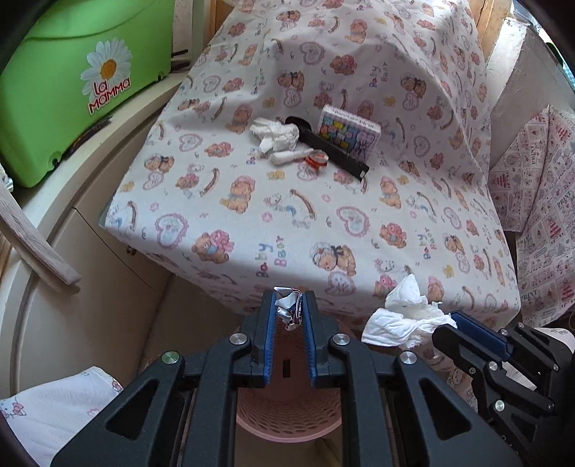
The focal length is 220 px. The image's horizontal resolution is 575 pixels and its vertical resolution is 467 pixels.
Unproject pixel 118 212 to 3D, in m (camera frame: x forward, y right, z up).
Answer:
(0.172, -0.167, 0.028)

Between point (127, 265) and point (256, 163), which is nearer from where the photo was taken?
point (256, 163)

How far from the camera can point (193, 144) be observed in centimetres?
23.5

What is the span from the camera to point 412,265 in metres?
0.185

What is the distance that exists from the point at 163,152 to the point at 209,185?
88 mm

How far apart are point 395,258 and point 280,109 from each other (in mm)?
234

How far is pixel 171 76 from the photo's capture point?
0.343 meters

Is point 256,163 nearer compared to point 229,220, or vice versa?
point 229,220

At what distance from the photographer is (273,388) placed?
1.478ft

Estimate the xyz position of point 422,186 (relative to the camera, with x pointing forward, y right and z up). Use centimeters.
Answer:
(25.1, 18.3, 7.1)

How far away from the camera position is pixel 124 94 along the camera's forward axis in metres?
0.242

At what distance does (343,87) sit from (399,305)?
10.20 inches

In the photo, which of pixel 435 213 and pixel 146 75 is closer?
pixel 435 213

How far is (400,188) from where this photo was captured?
24.1cm

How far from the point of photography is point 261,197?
8.07 inches

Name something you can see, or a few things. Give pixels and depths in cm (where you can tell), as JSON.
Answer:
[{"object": "red-and-white ring", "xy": [316, 158]}, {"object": "pastel patterned box", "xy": [349, 131], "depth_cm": 22.8}, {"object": "white teddy-bear-printed cloth", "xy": [323, 223], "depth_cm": 19.7}, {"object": "pink basket", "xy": [288, 413], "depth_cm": 35.1}, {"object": "long black strip", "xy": [334, 153], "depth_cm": 24.1}, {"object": "small white tube", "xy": [288, 156], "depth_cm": 23.1}]

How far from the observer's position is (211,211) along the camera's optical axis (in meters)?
0.188

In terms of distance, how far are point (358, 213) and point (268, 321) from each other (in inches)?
6.37
